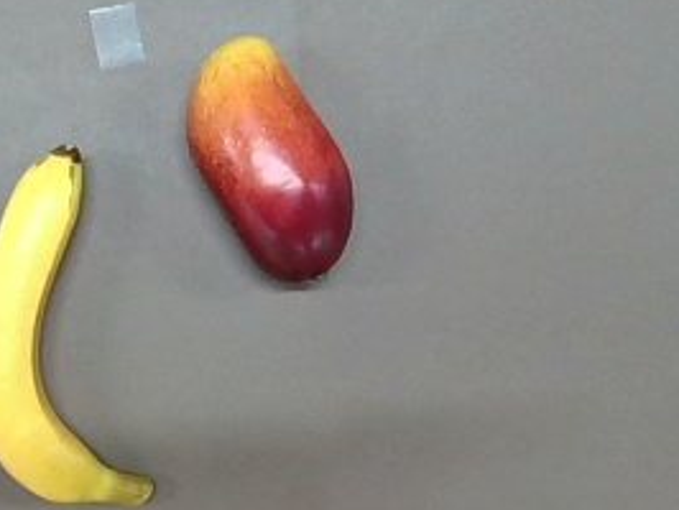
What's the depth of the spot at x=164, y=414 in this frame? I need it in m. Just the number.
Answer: 0.522
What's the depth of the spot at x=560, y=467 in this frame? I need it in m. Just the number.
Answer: 0.556
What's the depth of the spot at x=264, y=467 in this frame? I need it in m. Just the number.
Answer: 0.531
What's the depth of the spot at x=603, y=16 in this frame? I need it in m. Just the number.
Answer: 0.551
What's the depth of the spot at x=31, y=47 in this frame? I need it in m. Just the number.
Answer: 0.506
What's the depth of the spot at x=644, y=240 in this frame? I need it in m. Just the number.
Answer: 0.558
